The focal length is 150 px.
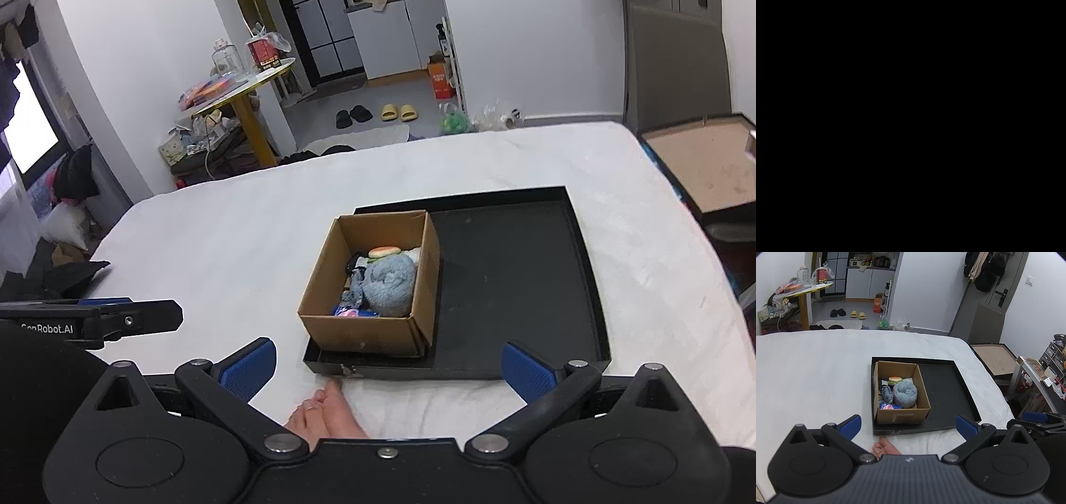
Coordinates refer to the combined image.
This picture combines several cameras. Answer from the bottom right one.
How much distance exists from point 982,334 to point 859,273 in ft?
7.686

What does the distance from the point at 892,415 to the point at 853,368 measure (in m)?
0.303

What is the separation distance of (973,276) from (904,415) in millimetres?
1515

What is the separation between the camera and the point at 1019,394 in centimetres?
86.8

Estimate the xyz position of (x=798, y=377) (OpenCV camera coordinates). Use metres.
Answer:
(-0.461, -0.011, 0.469)

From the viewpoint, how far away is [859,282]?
2.087 m

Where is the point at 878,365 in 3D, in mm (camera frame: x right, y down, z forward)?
(-106, -51, 487)

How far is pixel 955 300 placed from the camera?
1604 millimetres

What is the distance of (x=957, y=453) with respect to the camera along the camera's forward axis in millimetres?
61

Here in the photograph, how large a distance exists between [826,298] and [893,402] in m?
3.135

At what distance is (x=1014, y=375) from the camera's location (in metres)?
0.675

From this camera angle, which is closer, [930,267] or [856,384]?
[856,384]

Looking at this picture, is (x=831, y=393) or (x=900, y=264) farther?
(x=900, y=264)

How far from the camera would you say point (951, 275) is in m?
1.336

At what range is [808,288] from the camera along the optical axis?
68.8 centimetres

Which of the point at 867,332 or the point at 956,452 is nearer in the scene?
the point at 956,452

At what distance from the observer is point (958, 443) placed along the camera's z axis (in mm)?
438
